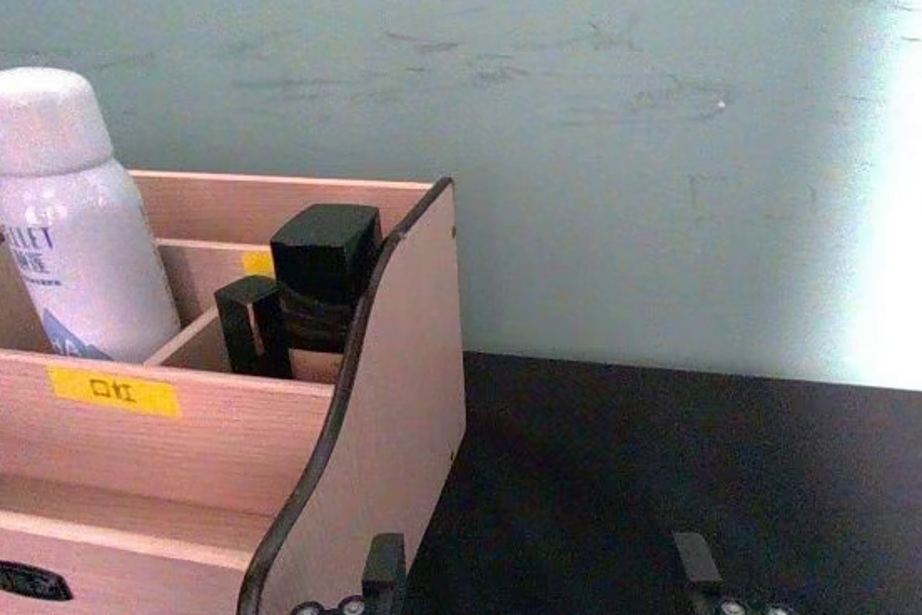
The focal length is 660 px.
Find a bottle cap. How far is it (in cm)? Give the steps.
Location: (40, 127)
Edge pixels: (44, 69), (44, 174)
Apparent span = 174 − 69 = 105 px
True span ≈ 3.3 cm
Depth = focal length × true span ÷ apparent span = 660 × 3.3 ÷ 105 = 20.7 cm
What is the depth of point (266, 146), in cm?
39.4
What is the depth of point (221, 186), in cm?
30.4
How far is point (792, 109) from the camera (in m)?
0.328
